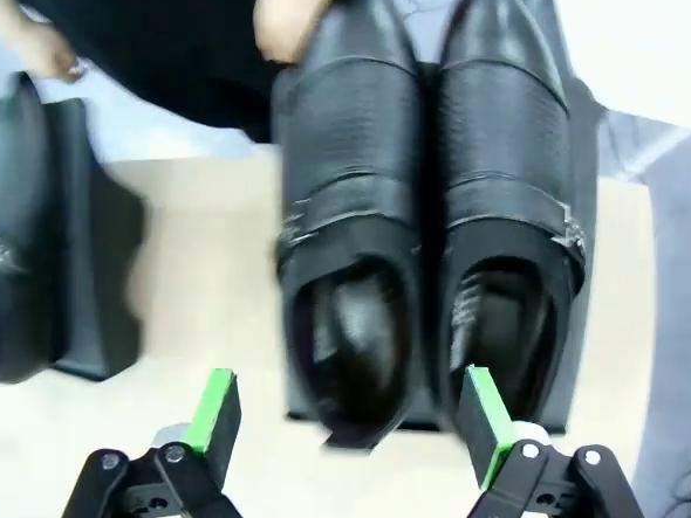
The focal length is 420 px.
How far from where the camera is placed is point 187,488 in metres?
0.081

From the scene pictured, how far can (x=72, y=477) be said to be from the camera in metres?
0.384

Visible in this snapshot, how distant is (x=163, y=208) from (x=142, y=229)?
0.101 feet

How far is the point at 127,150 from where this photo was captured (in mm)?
1319

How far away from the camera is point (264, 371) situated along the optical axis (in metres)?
0.361

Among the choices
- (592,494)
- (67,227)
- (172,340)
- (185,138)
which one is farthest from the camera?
(185,138)

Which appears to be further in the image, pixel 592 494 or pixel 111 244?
pixel 111 244

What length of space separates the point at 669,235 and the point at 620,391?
1.066 meters

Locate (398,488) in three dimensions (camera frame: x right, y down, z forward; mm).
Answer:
(47, 199, 331)

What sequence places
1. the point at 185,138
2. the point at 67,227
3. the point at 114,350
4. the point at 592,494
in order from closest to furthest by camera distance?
1. the point at 592,494
2. the point at 67,227
3. the point at 114,350
4. the point at 185,138

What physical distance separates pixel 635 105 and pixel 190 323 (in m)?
0.494

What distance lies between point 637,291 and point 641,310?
18 millimetres

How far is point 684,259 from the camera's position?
1.021 metres

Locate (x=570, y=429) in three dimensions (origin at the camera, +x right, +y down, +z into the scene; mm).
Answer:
(197, 148, 312)

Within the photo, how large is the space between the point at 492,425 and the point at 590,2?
1.600 feet

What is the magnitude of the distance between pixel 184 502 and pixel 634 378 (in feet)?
1.250

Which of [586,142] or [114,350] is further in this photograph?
[114,350]

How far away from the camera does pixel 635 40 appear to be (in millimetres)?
348

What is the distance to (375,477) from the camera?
33.5 centimetres

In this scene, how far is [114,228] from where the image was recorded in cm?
34.4

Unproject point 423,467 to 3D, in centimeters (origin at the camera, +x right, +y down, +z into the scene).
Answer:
(6.7, 17.8, 33.0)

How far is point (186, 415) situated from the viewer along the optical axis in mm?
368

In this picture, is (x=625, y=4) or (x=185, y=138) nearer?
(x=625, y=4)
